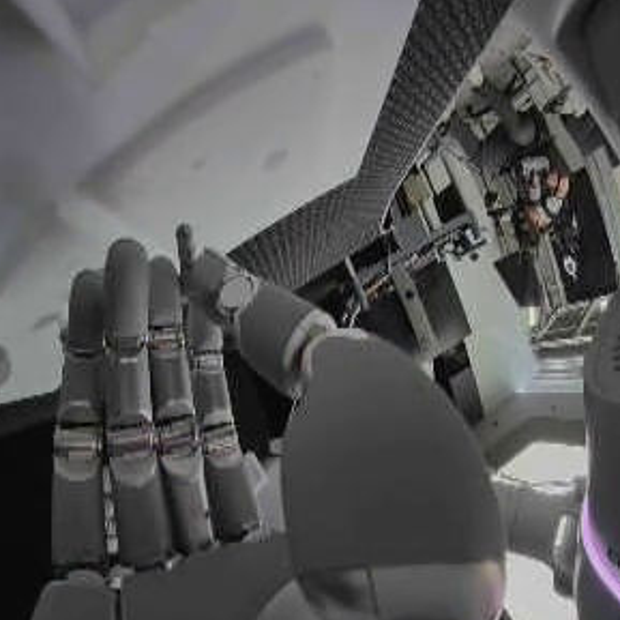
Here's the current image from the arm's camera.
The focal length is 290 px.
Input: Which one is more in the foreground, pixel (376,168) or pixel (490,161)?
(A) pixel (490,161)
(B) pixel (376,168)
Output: B
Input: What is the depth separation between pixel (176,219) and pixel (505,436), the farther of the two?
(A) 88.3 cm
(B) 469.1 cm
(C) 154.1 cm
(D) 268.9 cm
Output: D
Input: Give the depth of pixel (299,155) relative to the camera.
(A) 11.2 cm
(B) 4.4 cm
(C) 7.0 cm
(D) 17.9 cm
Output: D
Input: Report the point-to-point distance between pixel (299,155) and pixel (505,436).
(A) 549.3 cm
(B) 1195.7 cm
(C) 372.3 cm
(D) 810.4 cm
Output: C
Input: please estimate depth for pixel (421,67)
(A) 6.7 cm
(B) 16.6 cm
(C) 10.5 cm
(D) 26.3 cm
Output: B
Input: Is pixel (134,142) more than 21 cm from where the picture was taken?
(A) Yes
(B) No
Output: B
